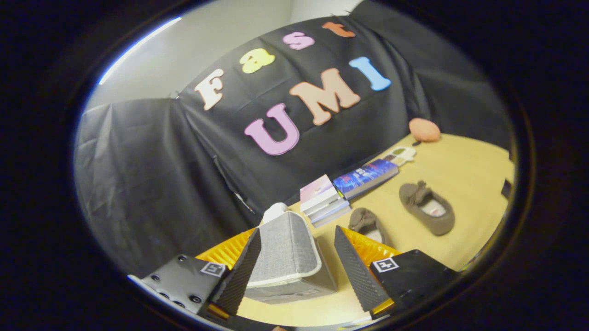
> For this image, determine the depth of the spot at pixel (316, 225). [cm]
Roughly 54.2 cm.
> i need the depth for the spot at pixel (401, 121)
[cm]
That's 80.5 cm.
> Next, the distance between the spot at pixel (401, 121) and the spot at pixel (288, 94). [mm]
Just about 775 mm.
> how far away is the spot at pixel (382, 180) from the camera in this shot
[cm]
I'd estimate 53.2 cm.
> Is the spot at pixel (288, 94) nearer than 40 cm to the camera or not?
Nope
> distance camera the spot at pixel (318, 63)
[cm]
71.0 cm or so.
